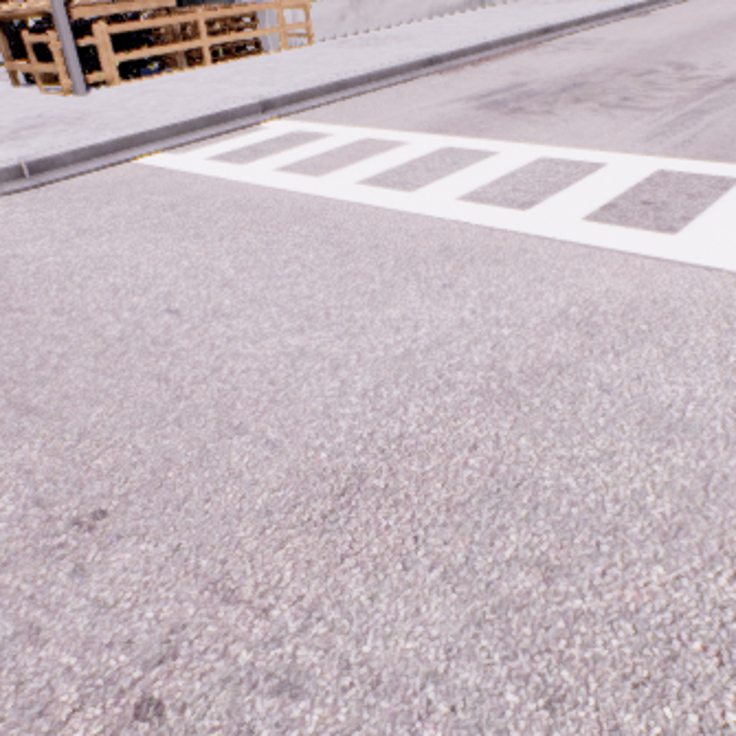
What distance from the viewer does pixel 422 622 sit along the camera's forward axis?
9.03 feet

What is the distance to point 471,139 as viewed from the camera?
9589mm

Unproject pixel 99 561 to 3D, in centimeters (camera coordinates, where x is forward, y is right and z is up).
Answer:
(317, -123, -89)

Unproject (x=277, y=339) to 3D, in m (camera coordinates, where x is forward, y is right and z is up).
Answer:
(4.94, -0.64, 0.19)

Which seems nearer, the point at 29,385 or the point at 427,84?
the point at 29,385

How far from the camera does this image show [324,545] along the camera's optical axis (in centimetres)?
316

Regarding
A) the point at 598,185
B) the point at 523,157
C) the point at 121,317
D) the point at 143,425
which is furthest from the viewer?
the point at 523,157

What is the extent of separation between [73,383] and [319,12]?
19252 mm

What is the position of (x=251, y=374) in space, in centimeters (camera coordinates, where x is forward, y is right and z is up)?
(454, -76, -5)

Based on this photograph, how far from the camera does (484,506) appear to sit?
3.31m

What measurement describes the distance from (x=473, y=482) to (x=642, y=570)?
87cm

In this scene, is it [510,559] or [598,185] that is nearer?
[510,559]

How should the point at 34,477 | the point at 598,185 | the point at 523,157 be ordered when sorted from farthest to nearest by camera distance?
the point at 523,157
the point at 598,185
the point at 34,477

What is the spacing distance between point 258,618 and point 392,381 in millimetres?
1877

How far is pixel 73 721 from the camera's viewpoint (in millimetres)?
2479

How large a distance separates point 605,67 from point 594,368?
11587 millimetres

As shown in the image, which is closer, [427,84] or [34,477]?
[34,477]

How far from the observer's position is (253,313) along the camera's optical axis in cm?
535

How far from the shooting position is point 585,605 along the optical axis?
2.77 metres

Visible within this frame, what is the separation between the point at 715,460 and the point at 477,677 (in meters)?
1.75

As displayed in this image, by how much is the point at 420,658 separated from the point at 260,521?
1.06m

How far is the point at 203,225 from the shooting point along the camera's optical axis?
7.29 meters

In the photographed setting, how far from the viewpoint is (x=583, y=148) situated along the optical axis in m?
8.74
